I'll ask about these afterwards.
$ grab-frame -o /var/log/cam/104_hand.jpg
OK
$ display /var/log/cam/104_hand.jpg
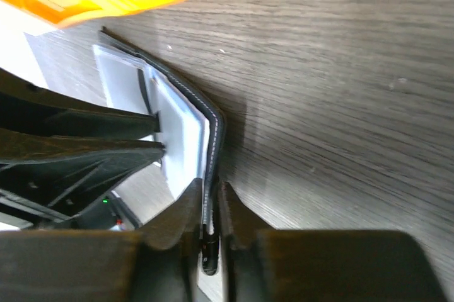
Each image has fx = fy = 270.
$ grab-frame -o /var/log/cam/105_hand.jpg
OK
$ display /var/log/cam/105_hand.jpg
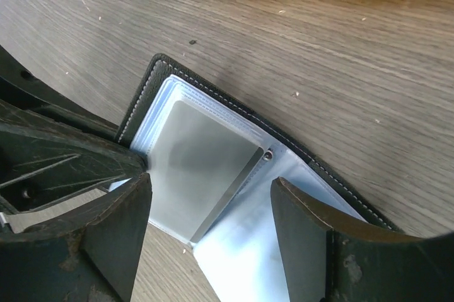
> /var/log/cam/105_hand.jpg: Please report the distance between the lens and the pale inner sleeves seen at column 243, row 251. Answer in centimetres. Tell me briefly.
I'd say 16.6 centimetres.
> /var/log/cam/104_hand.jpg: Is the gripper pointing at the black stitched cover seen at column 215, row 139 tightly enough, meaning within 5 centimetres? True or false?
true
